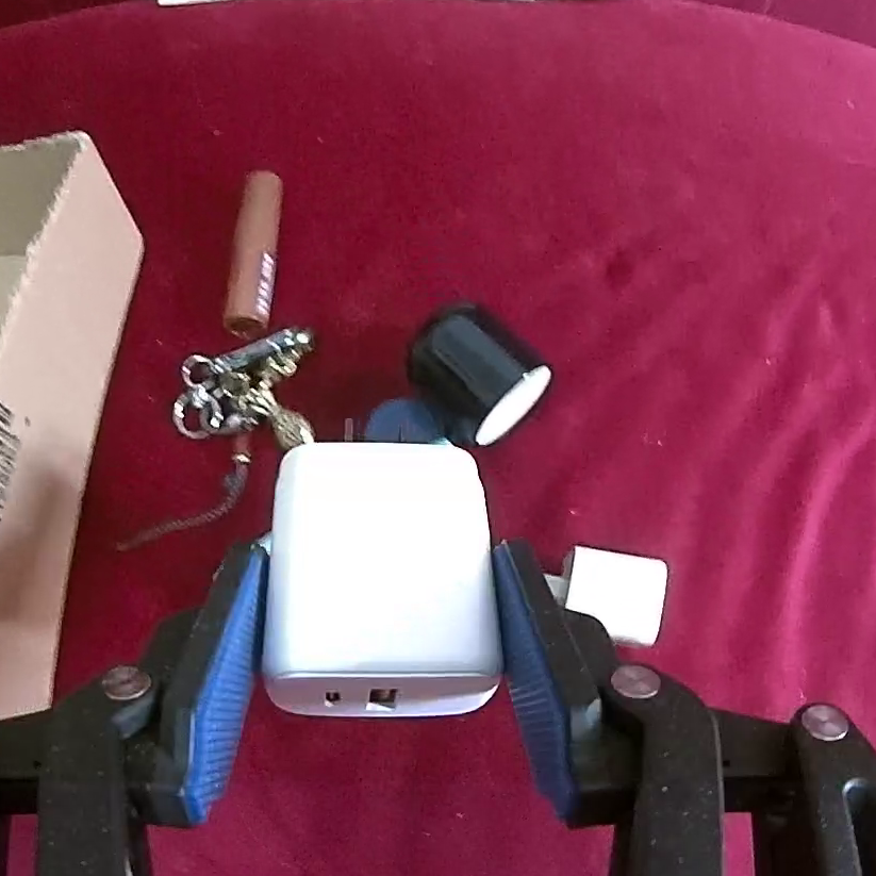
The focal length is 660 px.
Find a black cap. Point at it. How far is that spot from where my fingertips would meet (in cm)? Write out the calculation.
Where the fingertips would meet: at (389, 569), depth ≈ 12.9 cm
Black cap: at (475, 375), depth ≈ 20.0 cm
Forward = object depth − fingertip depth = 20.0 − 12.9 = 7.1 cm
Right of the fingertips ≈ 2.7 cm
Down from the fingertips ≈ -4.1 cm
Total distance = √(forward² + right² + down²) = √(7.1² + 2.7² + (-4.1)²) = 8.6 cm
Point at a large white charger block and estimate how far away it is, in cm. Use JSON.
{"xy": [379, 577], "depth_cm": 10.9}
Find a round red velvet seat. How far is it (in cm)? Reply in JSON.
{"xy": [767, 343], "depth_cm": 23.3}
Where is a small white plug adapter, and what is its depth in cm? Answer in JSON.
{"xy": [618, 588], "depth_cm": 17.7}
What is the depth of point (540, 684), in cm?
8.1
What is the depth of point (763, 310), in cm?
23.9
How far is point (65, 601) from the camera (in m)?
0.206
